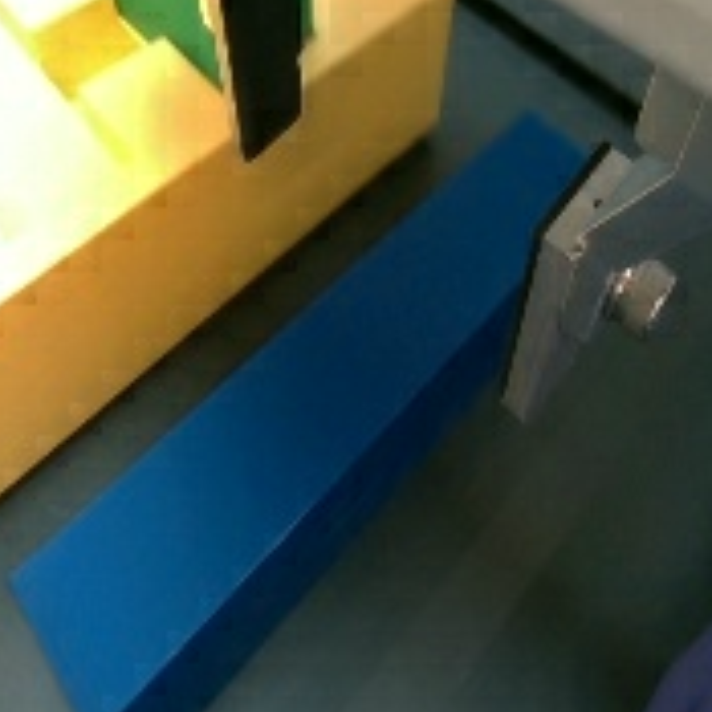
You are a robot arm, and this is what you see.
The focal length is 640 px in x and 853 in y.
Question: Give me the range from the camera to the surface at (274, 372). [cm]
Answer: 17.2 cm

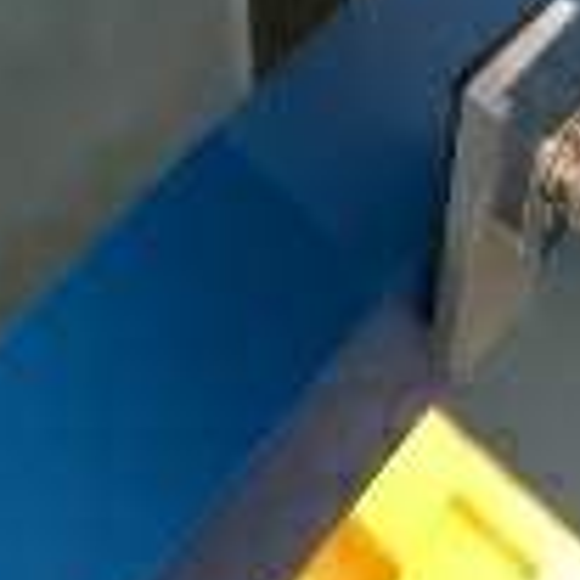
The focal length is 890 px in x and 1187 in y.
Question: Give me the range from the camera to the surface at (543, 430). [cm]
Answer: 40.2 cm

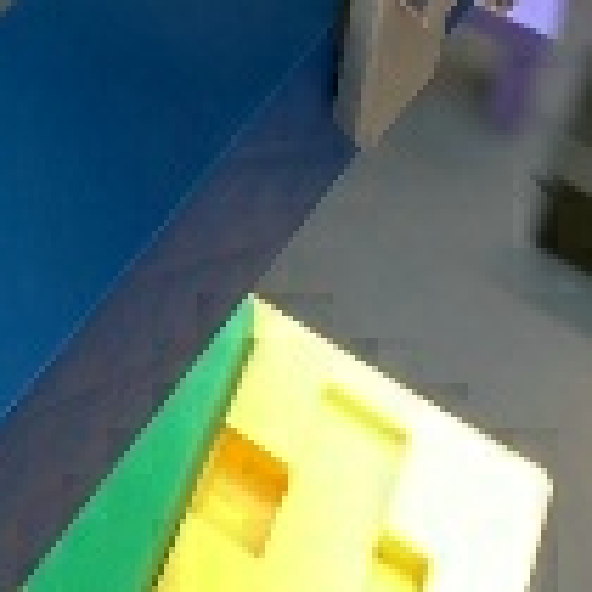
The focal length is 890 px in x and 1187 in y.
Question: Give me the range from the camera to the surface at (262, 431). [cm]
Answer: 38.4 cm

